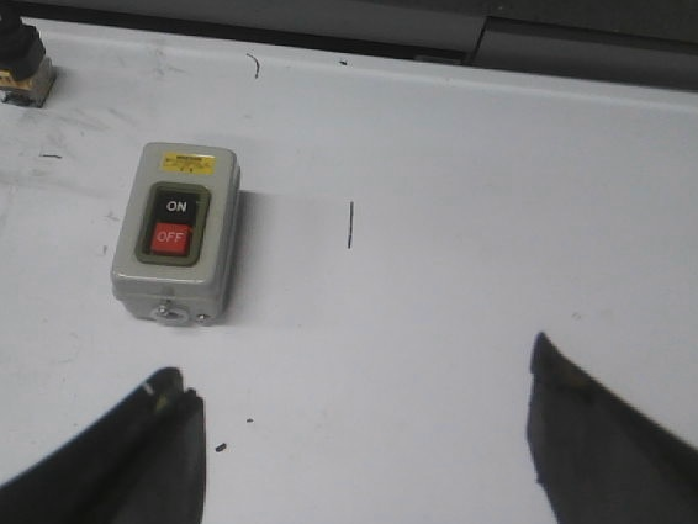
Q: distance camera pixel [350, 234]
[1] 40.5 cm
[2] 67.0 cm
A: 1
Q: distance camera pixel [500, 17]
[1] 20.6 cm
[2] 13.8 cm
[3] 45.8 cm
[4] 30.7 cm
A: 3
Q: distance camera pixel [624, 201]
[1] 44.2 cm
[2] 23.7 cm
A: 1
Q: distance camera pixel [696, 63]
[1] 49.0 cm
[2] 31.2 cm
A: 1
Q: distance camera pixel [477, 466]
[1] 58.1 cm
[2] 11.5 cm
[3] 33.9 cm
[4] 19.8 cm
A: 3
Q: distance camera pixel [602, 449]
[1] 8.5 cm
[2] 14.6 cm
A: 1
